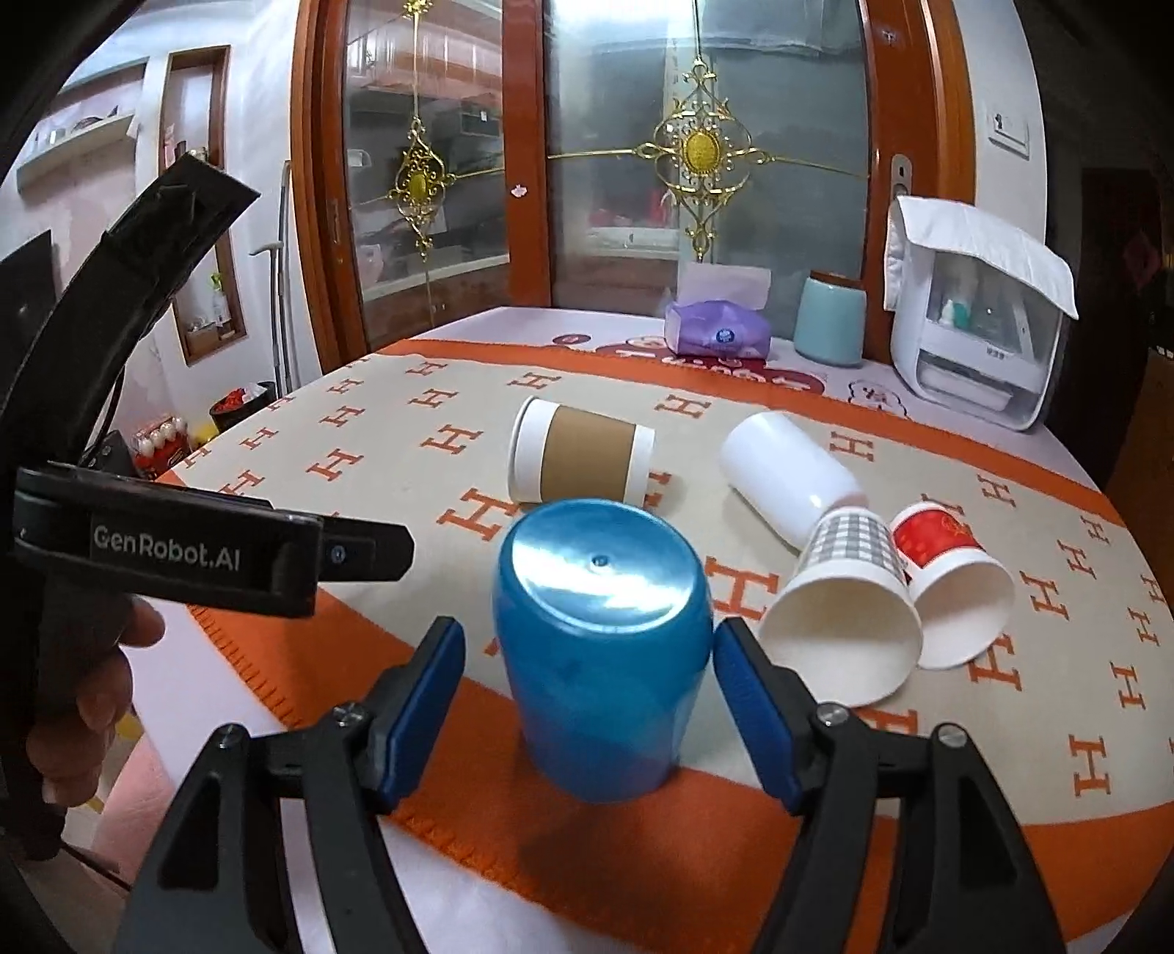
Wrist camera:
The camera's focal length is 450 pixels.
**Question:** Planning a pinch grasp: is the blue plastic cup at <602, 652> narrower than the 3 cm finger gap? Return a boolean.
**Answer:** False

